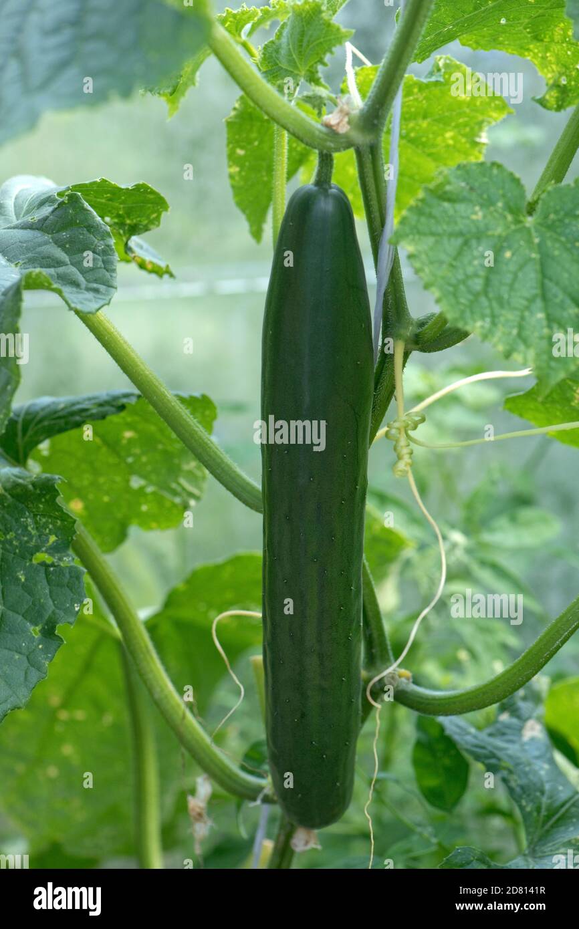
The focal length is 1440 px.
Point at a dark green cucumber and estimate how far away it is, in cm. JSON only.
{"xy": [317, 504], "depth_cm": 65.0}
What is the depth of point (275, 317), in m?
0.64
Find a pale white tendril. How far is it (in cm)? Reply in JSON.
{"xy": [428, 607], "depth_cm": 68.4}
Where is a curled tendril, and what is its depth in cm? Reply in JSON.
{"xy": [402, 440], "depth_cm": 67.8}
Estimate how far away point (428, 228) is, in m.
0.59
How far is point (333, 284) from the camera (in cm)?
63.3
